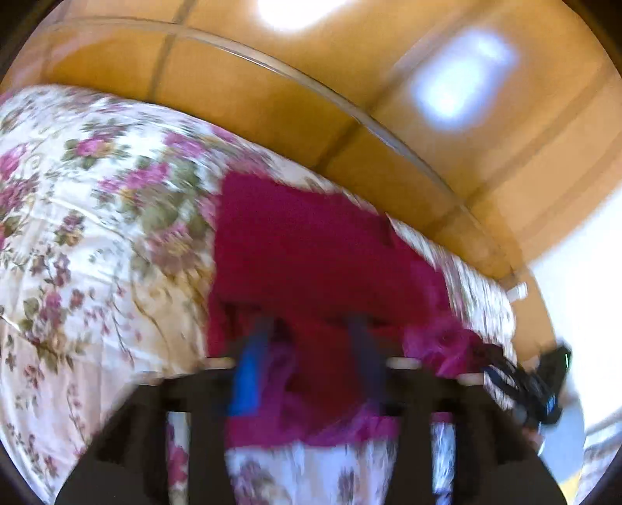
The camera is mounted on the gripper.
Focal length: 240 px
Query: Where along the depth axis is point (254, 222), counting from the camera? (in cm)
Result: 26.0 cm
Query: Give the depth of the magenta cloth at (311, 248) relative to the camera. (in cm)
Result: 27.7 cm
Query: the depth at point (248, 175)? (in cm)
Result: 29.0 cm
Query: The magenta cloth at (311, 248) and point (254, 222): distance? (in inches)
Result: 2.9 in
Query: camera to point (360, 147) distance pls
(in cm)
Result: 44.2 cm
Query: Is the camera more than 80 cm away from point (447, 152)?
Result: no
